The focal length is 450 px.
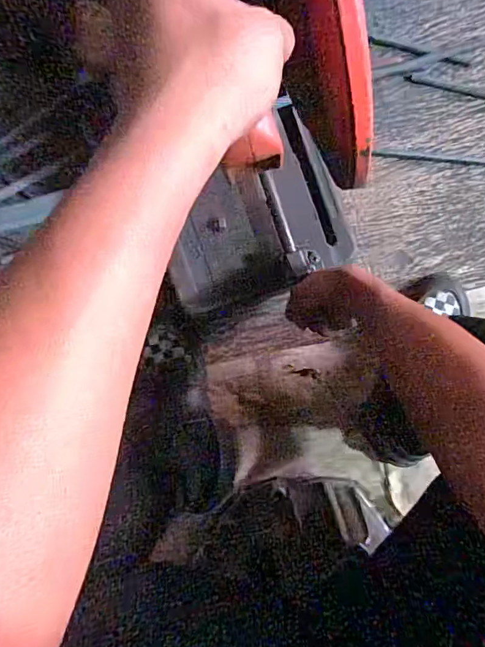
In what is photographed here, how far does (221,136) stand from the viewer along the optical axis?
17.7 cm

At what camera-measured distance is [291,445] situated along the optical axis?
0.673 m

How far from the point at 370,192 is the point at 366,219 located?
4.1 cm

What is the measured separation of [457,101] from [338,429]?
0.534m

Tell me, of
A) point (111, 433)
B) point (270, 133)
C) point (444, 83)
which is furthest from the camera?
point (444, 83)

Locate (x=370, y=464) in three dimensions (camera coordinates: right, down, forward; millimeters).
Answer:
(189, 205, 656)

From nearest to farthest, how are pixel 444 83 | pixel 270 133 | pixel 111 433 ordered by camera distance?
1. pixel 111 433
2. pixel 270 133
3. pixel 444 83

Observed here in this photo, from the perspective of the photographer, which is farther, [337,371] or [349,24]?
[337,371]

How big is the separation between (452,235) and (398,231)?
8.4 centimetres

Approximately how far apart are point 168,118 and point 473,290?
2.040 feet

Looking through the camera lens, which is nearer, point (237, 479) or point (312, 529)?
point (312, 529)

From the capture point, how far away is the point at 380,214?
663 millimetres

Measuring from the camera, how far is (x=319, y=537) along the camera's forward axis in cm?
54.4

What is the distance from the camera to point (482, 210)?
65.2 cm

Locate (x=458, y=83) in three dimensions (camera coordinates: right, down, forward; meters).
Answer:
(0.336, -0.371, 0.646)

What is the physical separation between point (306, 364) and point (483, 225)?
34.9cm

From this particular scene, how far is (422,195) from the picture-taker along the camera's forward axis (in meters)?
0.659

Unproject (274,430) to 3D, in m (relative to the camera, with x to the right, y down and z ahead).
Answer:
(0.051, 0.156, 0.676)

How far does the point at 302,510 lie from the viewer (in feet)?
1.977

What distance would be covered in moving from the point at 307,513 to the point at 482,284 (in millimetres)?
417

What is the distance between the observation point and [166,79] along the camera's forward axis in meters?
0.166

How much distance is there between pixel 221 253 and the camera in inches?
24.70

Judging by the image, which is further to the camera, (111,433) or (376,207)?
(376,207)
